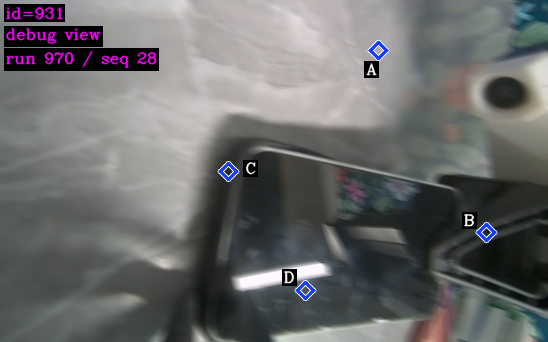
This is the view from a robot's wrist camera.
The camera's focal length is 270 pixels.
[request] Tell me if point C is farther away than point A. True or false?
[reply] False.
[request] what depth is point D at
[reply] Roughly 123 millimeters.
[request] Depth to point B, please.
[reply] That's 172 millimeters.
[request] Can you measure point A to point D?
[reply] Straight line: 147 millimeters.
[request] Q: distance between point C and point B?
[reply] About 151 millimeters, straight-line.
